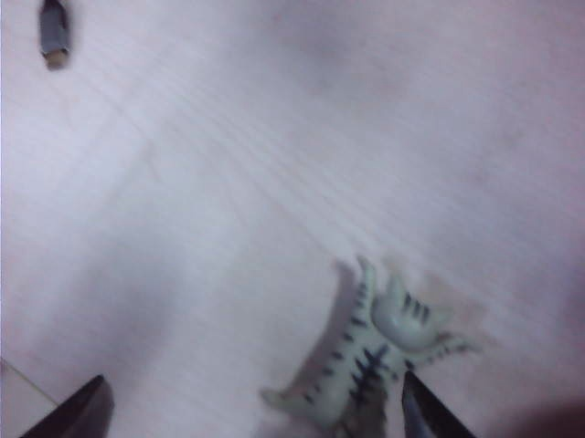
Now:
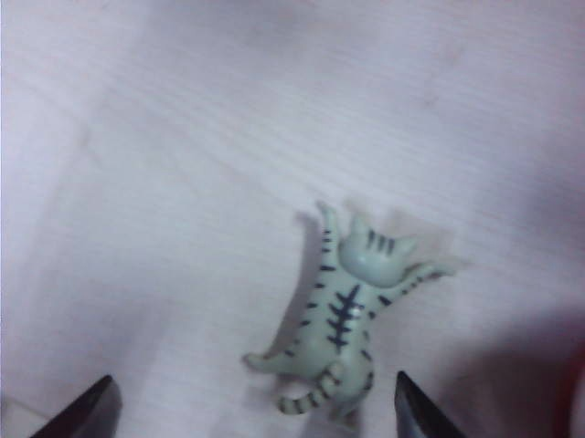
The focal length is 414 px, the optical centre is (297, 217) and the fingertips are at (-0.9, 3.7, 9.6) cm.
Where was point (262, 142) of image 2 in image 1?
[314, 188]
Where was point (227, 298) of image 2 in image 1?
[253, 329]
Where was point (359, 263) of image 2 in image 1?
[391, 324]
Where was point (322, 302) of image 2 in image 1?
[348, 355]
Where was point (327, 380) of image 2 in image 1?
[342, 432]
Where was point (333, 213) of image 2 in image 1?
[372, 270]
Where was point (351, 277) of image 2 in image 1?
[380, 336]
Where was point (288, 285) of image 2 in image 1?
[315, 328]
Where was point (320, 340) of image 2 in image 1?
[341, 393]
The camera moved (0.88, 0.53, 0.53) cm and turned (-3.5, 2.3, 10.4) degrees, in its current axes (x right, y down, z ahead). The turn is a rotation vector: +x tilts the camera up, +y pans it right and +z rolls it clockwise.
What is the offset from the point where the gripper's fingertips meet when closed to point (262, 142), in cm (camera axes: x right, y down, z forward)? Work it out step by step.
Match in image 1: (314, 188)
Lens distortion: small
Without the rotation = (314, 188) rotated by (3.5, -2.3, -10.4) degrees = (290, 161)
Shift in x = 290 − 262 = 28 px
Pixels from centre = 290 − 297 = -7 px
Depth = (focal length × move right − pixels from centre × move ahead) / shift = (414 × 0.88 − (-7) × 0.53) / 28 = (364.32 − (-3.71)) / 28 = 368.03 / 28 = 13.1 cm
Right of the camera = (x − centre x) × depth / focal length = (262 − 297) × 13.1 / 414 = -1.1 cm
Down from the camera = (y − centre y) × depth / focal length = (142 − 217) × 13.1 / 414 = -2.4 cm
Offset = (right, down, depth) − fingertips = (-1.1, -2.4, 13.1) − (-0.9, 3.7, 9.6) = (-0.2, -6.1, 3.5) cm
Would closing now pinch that exact spot? no
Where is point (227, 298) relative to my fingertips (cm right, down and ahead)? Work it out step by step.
Match in image 1: (253, 329)
Lens distortion: small
Without the rotation = (253, 329) rotated by (3.5, -2.3, -10.4) degrees = (255, 310)
Shift in x = 255 − 227 = 28 px
Pixels from centre = 255 − 297 = -42 px
Depth = (focal length × move right − pixels from centre × move ahead) / shift = (414 × 0.88 − (-42) × 0.53) / 28 = (364.32 − (-22.26)) / 28 = 386.58 / 28 = 13.8 cm
Right of the camera = (x − centre x) × depth / focal length = (227 − 297) × 13.8 / 414 = -2.3 cm
Down from the camera = (y − centre y) × depth / focal length = (298 − 217) × 13.8 / 414 = 2.7 cm
Offset = (right, down, depth) − fingertips = (-2.3, 2.7, 13.8) − (-0.9, 3.7, 9.6) = (-1.4, -1.0, 4.2) cm
Would closing now pinch that exact spot? no
